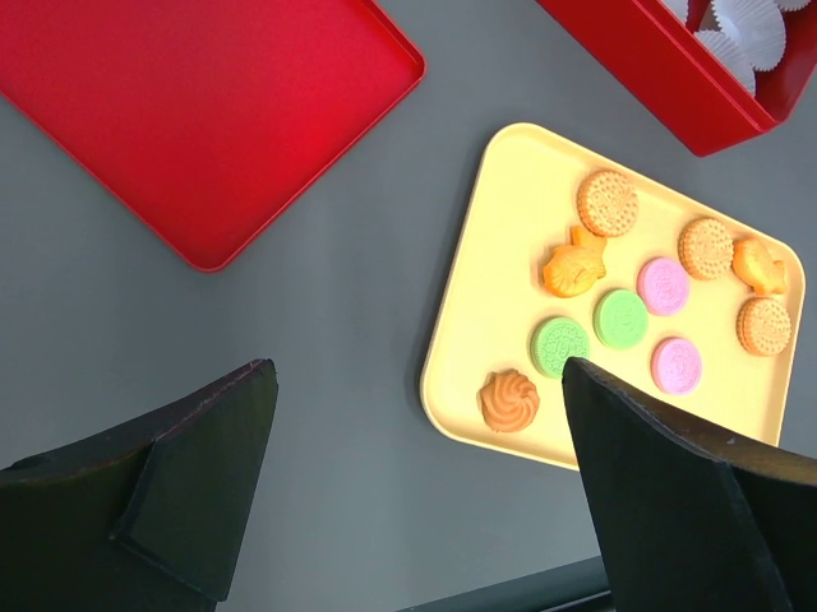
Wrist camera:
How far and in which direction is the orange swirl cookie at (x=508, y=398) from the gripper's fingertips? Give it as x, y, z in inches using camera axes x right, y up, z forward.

(2.4, -1.6, 7.0)

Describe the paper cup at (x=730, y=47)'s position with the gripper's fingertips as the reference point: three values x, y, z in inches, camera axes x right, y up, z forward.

(9.5, 8.6, 9.0)

